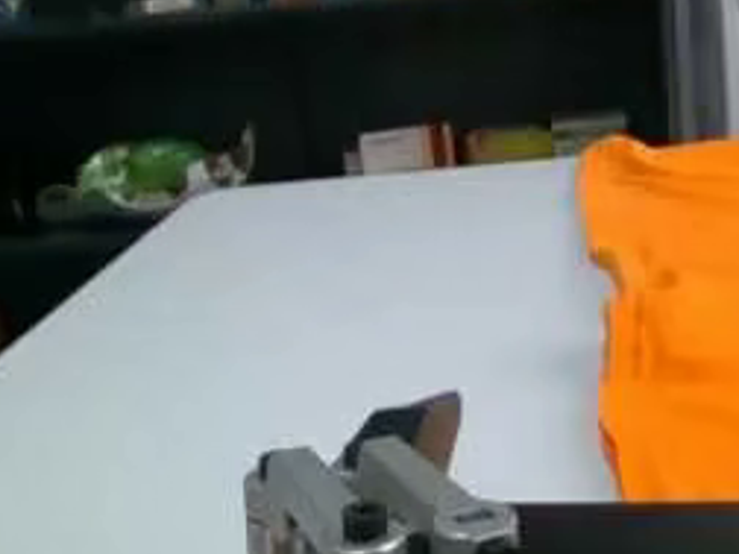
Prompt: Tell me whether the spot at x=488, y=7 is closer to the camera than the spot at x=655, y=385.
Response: No

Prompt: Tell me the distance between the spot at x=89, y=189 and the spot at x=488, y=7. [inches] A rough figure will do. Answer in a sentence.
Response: The 3D distance between the spot at x=89, y=189 and the spot at x=488, y=7 comes to 31 inches.

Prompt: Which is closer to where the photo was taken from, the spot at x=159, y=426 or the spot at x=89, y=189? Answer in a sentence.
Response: From the camera's viewpoint, the closer of the spot at x=159, y=426 and the spot at x=89, y=189 is the spot at x=159, y=426.

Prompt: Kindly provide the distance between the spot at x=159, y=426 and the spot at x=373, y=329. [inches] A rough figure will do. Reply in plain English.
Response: Straight-line distance, the spot at x=159, y=426 to the spot at x=373, y=329: 4 inches.

